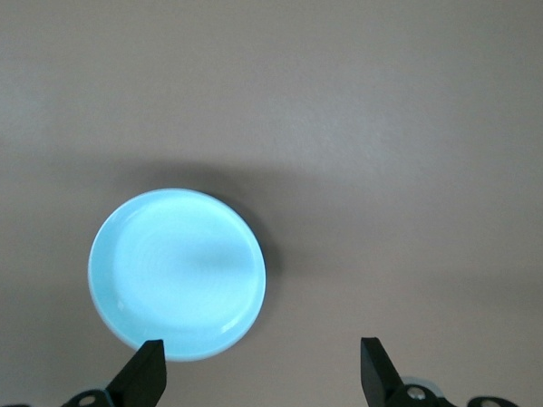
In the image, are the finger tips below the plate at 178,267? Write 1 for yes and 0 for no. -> 1.
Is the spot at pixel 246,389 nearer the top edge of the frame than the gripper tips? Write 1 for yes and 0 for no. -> 0.
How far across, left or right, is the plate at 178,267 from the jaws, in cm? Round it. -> Approximately 11 cm to the left.
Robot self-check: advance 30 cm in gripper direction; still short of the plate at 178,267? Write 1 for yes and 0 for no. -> 0
